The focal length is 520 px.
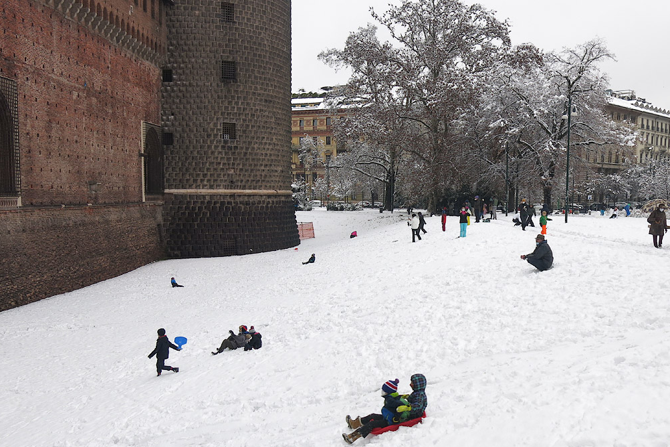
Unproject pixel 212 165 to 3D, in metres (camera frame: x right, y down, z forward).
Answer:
(-6.74, -3.18, 28.53)

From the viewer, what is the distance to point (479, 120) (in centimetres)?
3857

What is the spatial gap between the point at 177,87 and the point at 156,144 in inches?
130

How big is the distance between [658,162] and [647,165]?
2160 millimetres

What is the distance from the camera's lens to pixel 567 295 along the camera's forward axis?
38.8 ft

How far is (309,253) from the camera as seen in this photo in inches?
1117

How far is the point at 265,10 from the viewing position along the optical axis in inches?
1165

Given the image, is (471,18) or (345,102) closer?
(471,18)

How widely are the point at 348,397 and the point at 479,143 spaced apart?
3331 cm

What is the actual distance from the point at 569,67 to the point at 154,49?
1076 inches

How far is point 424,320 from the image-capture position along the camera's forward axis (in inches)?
476

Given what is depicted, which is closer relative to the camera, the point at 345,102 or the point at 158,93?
the point at 158,93

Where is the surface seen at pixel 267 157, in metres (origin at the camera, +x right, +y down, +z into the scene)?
(-3.94, -3.83, 30.13)

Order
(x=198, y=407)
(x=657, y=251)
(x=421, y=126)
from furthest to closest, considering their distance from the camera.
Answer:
(x=421, y=126), (x=657, y=251), (x=198, y=407)

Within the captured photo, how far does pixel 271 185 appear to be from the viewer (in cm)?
3061

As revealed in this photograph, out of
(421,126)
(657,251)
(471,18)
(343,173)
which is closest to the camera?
(657,251)

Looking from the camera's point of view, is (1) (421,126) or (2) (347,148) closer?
(1) (421,126)

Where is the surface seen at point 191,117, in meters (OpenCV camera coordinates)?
(-7.76, -5.74, 28.16)

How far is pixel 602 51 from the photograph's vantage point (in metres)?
34.8

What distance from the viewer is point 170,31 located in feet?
92.0

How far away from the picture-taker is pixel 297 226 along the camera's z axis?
33898 mm

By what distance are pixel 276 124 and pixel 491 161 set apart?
17.5 meters

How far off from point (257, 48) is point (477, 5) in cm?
1895
